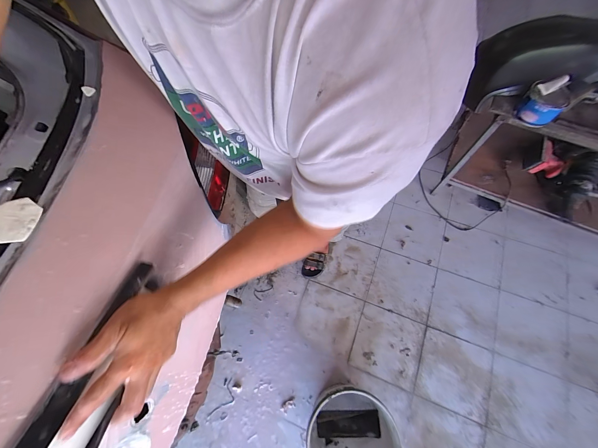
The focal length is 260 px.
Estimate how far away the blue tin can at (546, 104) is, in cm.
90.3
